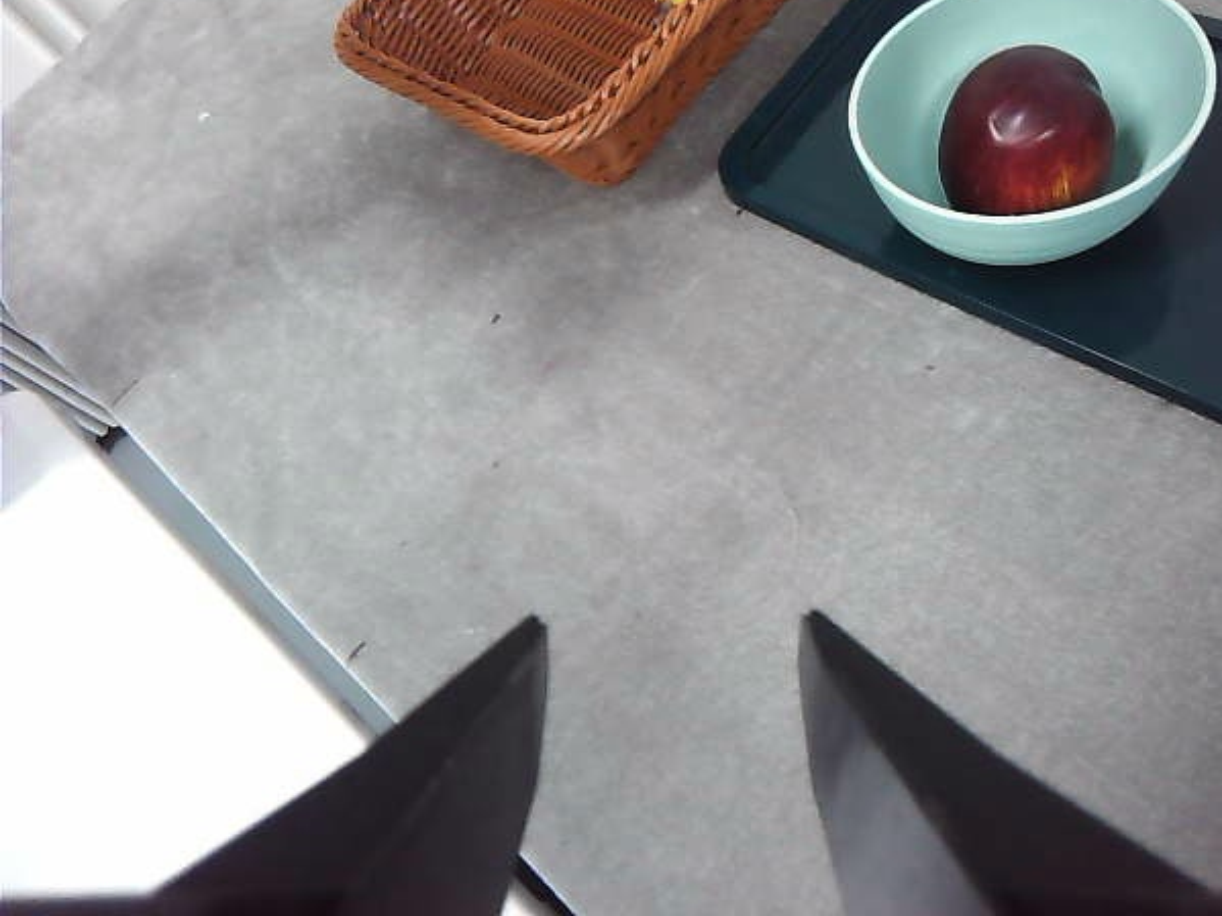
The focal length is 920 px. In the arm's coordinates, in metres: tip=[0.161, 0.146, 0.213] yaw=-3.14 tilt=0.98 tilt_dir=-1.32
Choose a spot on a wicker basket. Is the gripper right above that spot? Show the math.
Wicker basket: pixel (545, 47)
Going straight down, the gripper lands at: (883, 848)
Gap right in the picture ≈ -0.128 m
Gap up in the picture ≈ 0.393 m
Picture right, in the arm's axes = (cos(yaw), sin(yaw)) = (cos(-3.14), sin(-3.14)) = (-1.000, -0.002)
Picture up, in the arm's axes = (-sin(yaw), cos(yaw)) = (0.002, -1.000)
Move = gap right × picture right + gap up × picture up = -0.128 × (-1.000, -0.002) + 0.393 × (0.002, -1.000) = (0.129, -0.393) m
New position = tip + move = (0.161, 0.146) + (0.129, -0.393) = (0.290, -0.247) m
Distance to move = √(0.129² + (-0.393)²) = 0.414 m
Lined up (within 0.02 m)? 0.414 ≥ 0.02, so no
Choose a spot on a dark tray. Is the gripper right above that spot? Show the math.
Dark tray: pixel (1186, 304)
Going straight down, the gripper lands at: (883, 848)
Gap right in the picture ≈ 0.127 m
Gap up in the picture ≈ 0.171 m
Picture right, in the arm's axes = (cos(yaw), sin(yaw)) = (cos(-3.14), sin(-3.14)) = (-1.000, -0.002)
Picture up, in the arm's axes = (-sin(yaw), cos(yaw)) = (0.002, -1.000)
Move = gap right × picture right + gap up × picture up = 0.127 × (-1.000, -0.002) + 0.171 × (0.002, -1.000) = (-0.127, -0.171) m
New position = tip + move = (0.161, 0.146) + (-0.127, -0.171) = (0.034, -0.025) m
Distance to move = √((-0.127)² + (-0.171)²) = 0.213 m
Lined up (within 0.02 m)? 0.213 ≥ 0.02, so no
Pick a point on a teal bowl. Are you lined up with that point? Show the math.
Teal bowl: pixel (1149, 58)
Going straight down, the gripper lands at: (883, 848)
Gap right in the picture ≈ 0.130 m
Gap up in the picture ≈ 0.249 m
Picture right, in the arm's axes = (cos(yaw), sin(yaw)) = (cos(-3.14), sin(-3.14)) = (-1.000, -0.002)
Picture up, in the arm's axes = (-sin(yaw), cos(yaw)) = (0.002, -1.000)
Move = gap right × picture right + gap up × picture up = 0.130 × (-1.000, -0.002) + 0.249 × (0.002, -1.000) = (-0.130, -0.249) m
New position = tip + move = (0.161, 0.146) + (-0.130, -0.249) = (0.031, -0.103) m
Distance to move = √((-0.130)² + (-0.249)²) = 0.281 m
Lined up (within 0.02 m)? 0.281 ≥ 0.02, so no
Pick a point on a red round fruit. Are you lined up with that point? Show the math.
Red round fruit: pixel (1027, 145)
Going straight down, the gripper lands at: (883, 848)
Gap right in the picture ≈ 0.081 m
Gap up in the picture ≈ 0.209 m
Picture right, in the arm's axes = (cos(yaw), sin(yaw)) = (cos(-3.14), sin(-3.14)) = (-1.000, -0.002)
Picture up, in the arm's axes = (-sin(yaw), cos(yaw)) = (0.002, -1.000)
Move = gap right × picture right + gap up × picture up = 0.081 × (-1.000, -0.002) + 0.209 × (0.002, -1.000) = (-0.081, -0.209) m
New position = tip + move = (0.161, 0.146) + (-0.081, -0.209) = (0.080, -0.063) m
Distance to move = √((-0.081)² + (-0.209)²) = 0.224 m
Lined up (within 0.02 m)? 0.224 ≥ 0.02, so no
